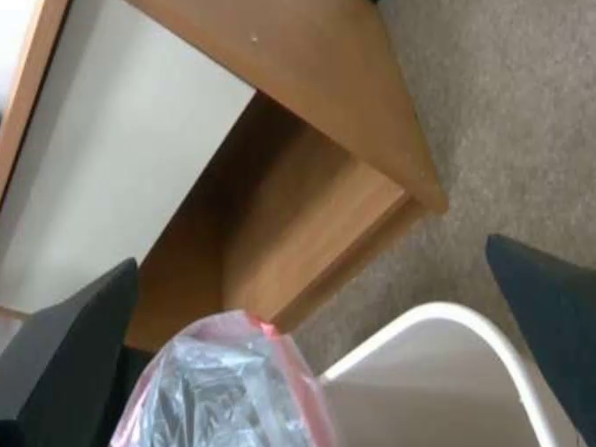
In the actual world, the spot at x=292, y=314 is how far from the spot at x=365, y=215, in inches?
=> Approx. 7.2 inches.
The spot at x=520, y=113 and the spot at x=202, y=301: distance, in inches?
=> Approx. 19.8 inches.
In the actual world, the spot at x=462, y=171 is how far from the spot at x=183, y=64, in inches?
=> Approx. 13.4 inches.
